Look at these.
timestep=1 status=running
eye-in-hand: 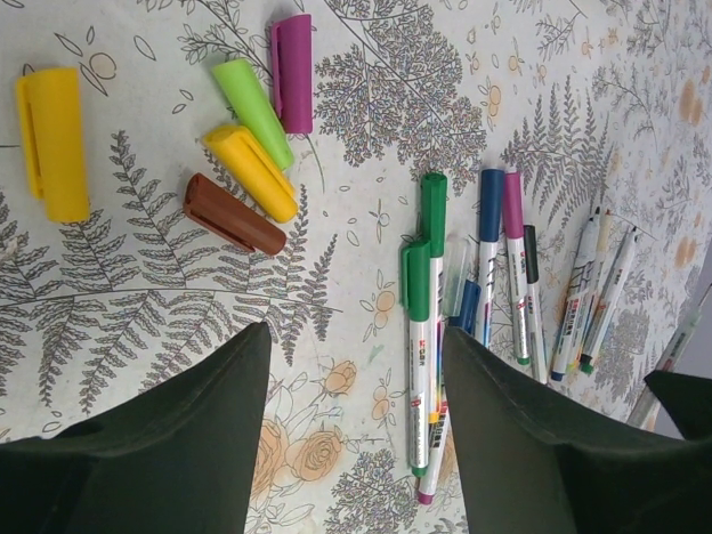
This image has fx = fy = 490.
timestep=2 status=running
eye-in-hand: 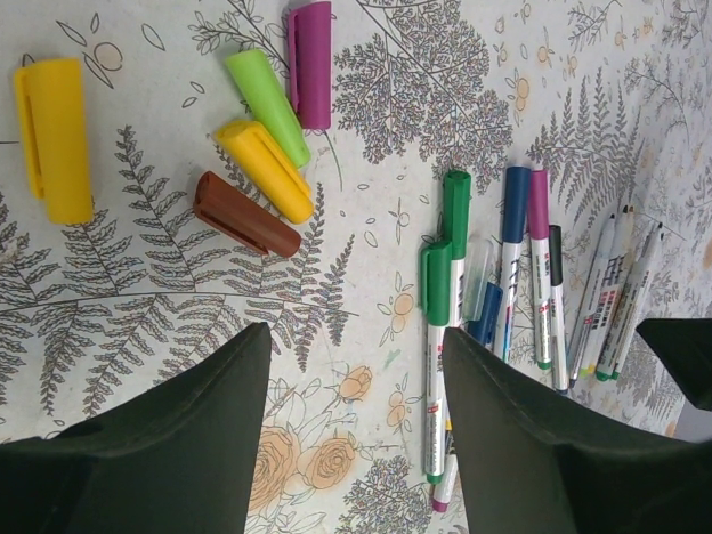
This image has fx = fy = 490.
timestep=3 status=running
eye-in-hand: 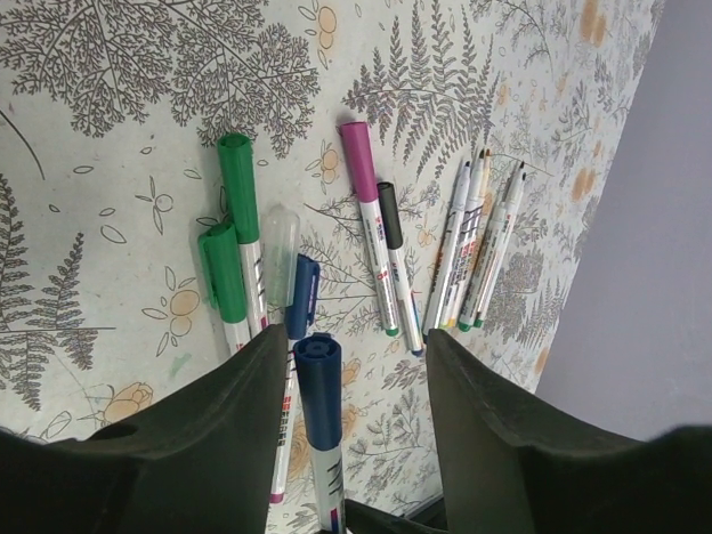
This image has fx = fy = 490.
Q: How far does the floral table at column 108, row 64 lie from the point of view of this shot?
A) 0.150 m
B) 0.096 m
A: A
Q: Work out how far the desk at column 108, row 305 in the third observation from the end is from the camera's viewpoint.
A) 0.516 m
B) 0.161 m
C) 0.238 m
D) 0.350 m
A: B
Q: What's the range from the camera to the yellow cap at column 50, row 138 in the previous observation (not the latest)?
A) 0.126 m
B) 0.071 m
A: A
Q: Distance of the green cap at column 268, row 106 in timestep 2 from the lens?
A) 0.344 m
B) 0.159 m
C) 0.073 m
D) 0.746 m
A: B
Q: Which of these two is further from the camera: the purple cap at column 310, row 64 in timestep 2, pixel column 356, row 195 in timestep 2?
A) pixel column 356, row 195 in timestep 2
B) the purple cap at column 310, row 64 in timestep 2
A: A
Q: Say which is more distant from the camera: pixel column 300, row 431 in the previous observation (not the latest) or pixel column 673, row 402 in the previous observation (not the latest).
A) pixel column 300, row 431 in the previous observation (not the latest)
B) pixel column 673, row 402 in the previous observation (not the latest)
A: B
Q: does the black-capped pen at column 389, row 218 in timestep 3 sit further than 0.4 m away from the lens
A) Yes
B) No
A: B
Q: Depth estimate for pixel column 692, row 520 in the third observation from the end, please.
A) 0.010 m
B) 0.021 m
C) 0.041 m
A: C
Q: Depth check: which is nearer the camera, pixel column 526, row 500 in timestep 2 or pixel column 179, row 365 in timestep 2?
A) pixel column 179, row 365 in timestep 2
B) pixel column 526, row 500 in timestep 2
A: B
